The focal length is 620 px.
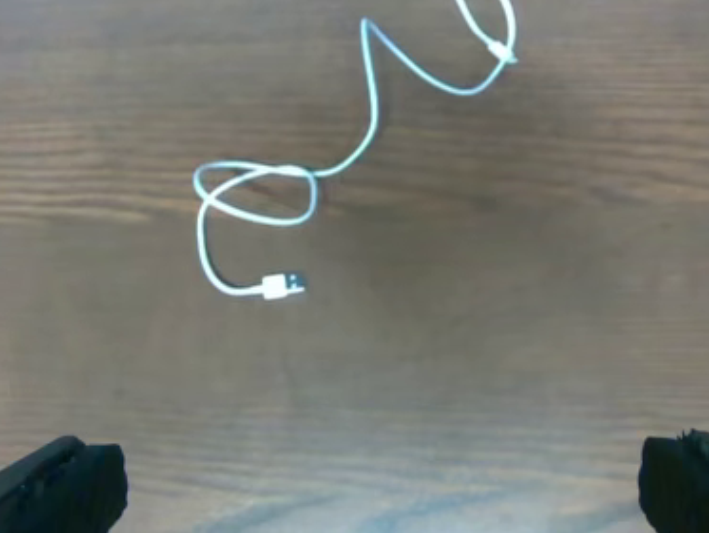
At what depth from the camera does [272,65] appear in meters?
0.460

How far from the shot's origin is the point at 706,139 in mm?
415

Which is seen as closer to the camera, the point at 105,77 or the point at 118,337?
the point at 118,337

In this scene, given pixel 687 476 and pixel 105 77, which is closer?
pixel 687 476

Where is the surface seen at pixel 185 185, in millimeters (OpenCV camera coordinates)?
(-119, -57, 439)

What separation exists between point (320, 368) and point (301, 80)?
0.690ft

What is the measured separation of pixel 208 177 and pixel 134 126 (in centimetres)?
7.3

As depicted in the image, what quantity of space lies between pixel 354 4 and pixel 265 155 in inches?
5.51

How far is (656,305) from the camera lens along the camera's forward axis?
38.8 centimetres

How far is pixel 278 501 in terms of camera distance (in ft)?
1.232

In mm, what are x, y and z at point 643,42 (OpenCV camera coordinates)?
(213, -165, 440)

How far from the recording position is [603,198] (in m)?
0.410

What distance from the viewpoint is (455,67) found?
0.448m

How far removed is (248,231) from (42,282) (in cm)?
14.4

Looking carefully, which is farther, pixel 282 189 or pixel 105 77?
pixel 105 77

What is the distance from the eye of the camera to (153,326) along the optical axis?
0.413m

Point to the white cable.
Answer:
(377, 94)

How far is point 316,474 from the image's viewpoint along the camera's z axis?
0.378 metres
